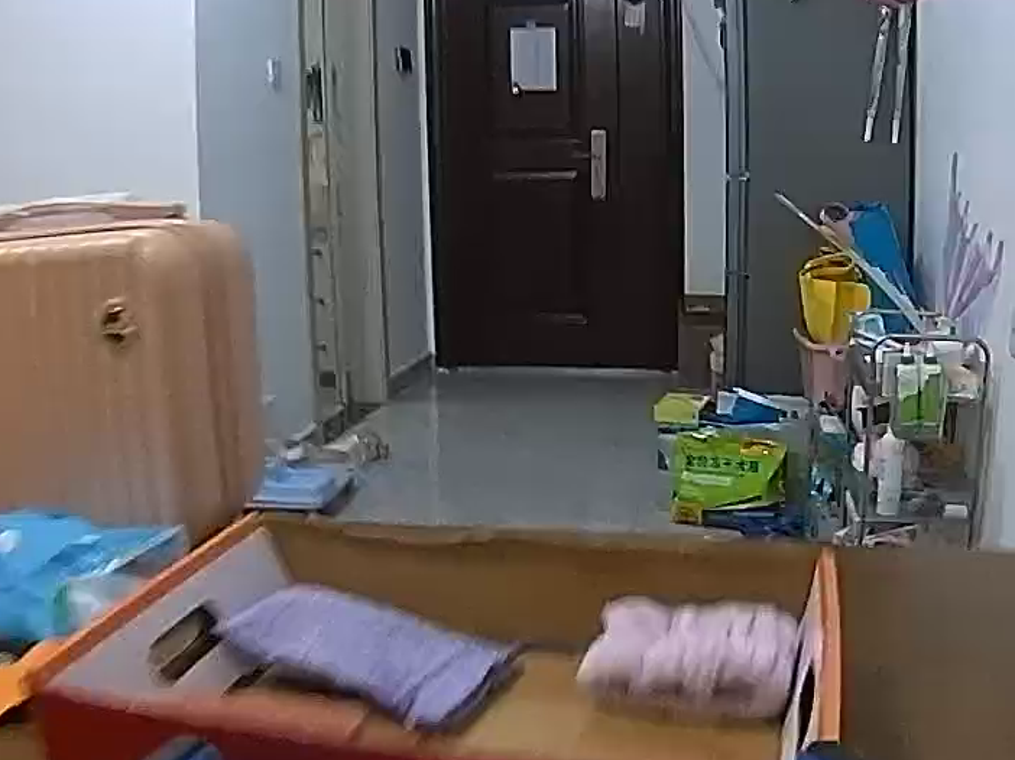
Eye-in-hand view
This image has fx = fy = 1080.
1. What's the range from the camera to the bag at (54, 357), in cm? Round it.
approx. 67 cm
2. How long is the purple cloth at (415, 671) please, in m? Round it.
approx. 0.14 m
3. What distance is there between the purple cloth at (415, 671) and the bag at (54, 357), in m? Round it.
approx. 0.35 m
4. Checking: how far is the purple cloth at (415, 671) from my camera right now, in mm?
approx. 534 mm
